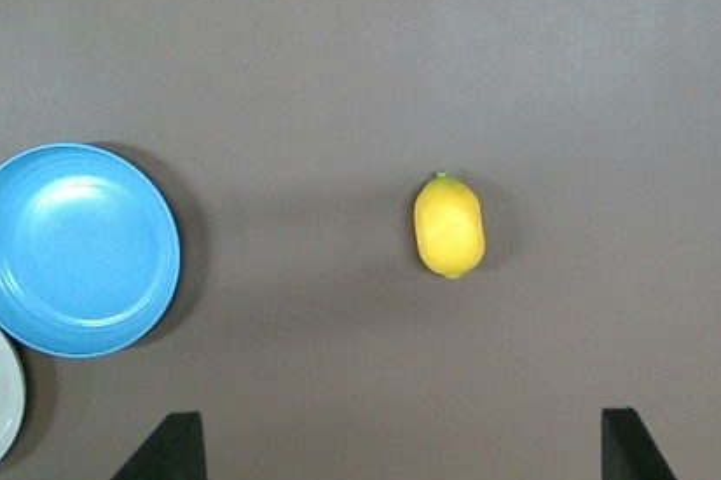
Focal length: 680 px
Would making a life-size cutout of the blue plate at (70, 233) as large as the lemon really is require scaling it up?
no
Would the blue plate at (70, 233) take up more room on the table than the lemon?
yes
